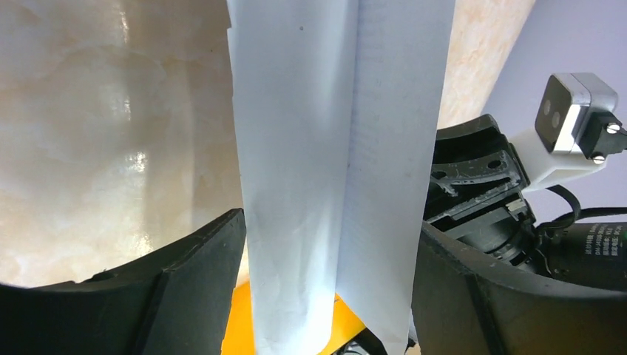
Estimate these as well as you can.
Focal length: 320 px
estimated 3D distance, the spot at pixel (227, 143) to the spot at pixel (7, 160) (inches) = 4
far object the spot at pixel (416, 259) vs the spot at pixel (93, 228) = spot at pixel (93, 228)
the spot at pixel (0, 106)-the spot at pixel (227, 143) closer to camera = spot at pixel (0, 106)
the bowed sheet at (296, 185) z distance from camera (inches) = 5
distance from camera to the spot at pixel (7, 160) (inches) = 4
